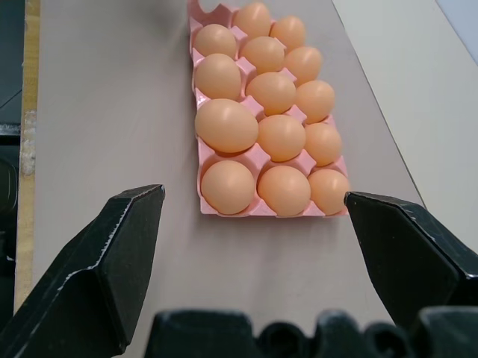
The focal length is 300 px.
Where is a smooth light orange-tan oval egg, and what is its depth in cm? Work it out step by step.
Location: (329, 184)
Edge pixels: (326, 169), (334, 213)
Size in the image = sqrt((334 - 326)^2 + (213 - 169)^2) = 45 px
Real size ≈ 3.6 cm
Distance from the camera = focal length * real size / size in the image = 300 * 3.6 / 45 = 24.0 cm
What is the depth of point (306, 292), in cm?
22.7
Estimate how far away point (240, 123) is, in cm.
21.6
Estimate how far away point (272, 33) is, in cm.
31.8
